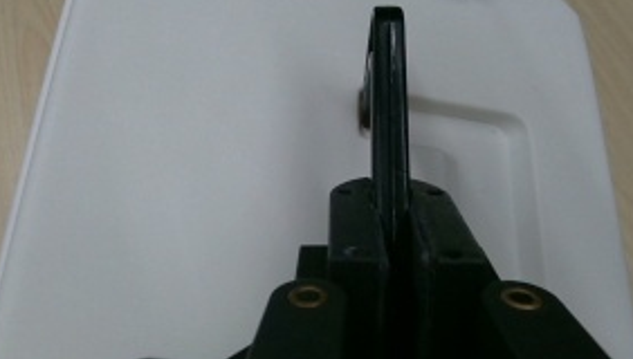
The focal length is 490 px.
### Point 23,81 closer than the lid seen at 200,169?
A: Yes
B: No
B

### Is it point 409,270 or point 37,158 that's closer to the camera?
A: point 409,270
B: point 37,158
A

### Quick one: point 111,194 or point 351,70, which is farther out from the camera?
A: point 111,194
B: point 351,70
B

### 200 millimetres — is point 81,7 closer than that to the camera?
A: No
B: Yes
B

### How far is point 37,158 from the lid seen at 200,169?
A: 76 millimetres
B: 35 millimetres
B

### the depth at point 198,169?
A: 122 millimetres
B: 39 millimetres
C: 83 millimetres
D: 57 millimetres
A

